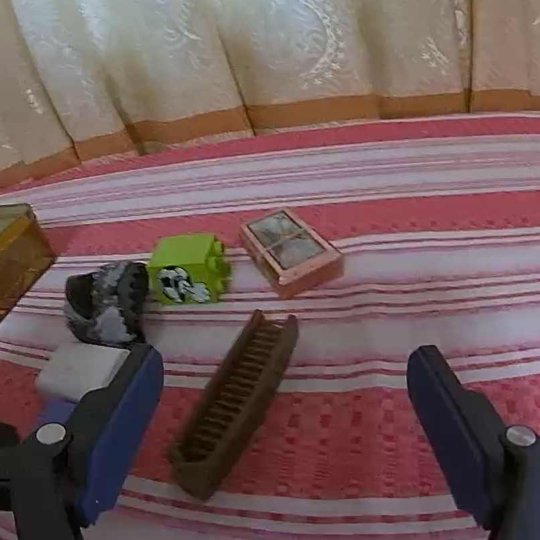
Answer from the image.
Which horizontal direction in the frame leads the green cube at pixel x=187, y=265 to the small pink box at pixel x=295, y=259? right
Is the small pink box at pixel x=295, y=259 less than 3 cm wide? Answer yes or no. no
